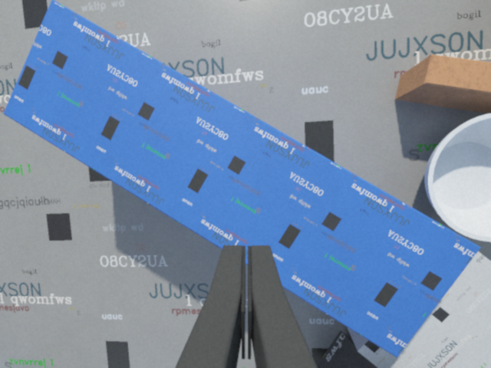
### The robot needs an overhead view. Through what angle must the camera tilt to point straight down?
8°

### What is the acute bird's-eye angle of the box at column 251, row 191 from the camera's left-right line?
30°

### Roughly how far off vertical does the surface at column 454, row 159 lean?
90°

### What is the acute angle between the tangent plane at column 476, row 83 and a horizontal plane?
0°

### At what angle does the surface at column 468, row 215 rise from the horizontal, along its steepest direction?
59°

